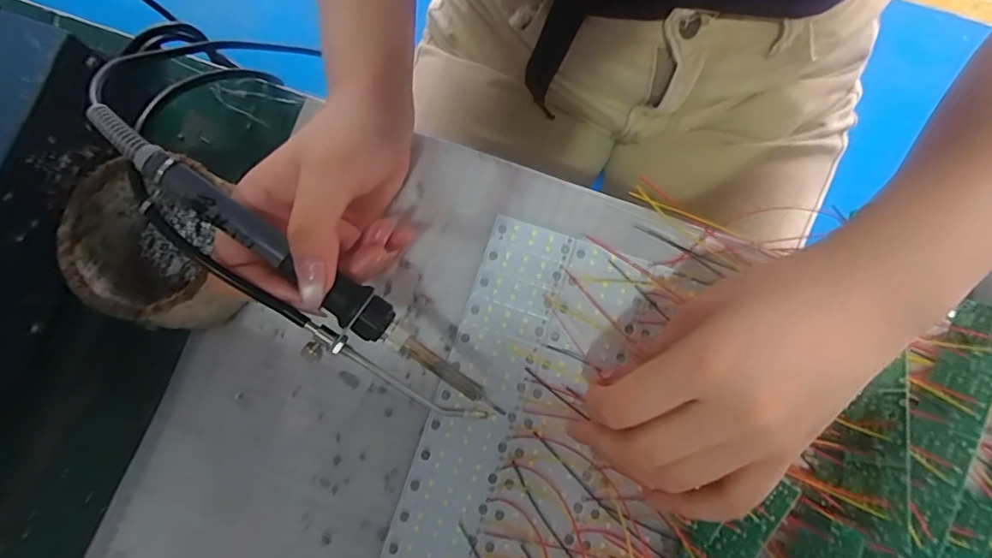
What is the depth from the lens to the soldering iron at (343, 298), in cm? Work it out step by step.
Edges: (100, 131), (506, 413)
Physical span across the line of sight ≈ 22.1 cm
Span in pixels = √((506 − 100)² + (413 − 131)²) = 494 px
Focal length ≈ 530 px
Depth = focal length × physical span ÷ span in pixels = 530 × 22.1 ÷ 494 = 23.7 cm
